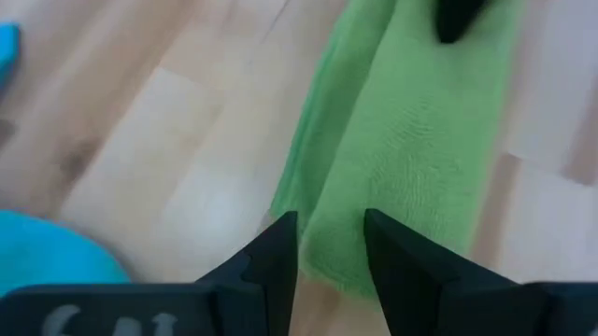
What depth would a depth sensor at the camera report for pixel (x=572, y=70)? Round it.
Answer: 16 cm.
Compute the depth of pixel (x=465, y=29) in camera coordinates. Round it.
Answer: 15 cm.
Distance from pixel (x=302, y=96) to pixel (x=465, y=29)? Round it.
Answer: 9 cm.
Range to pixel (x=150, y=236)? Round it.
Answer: 14 cm.
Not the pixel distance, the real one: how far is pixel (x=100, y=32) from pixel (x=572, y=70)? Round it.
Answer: 26 cm.
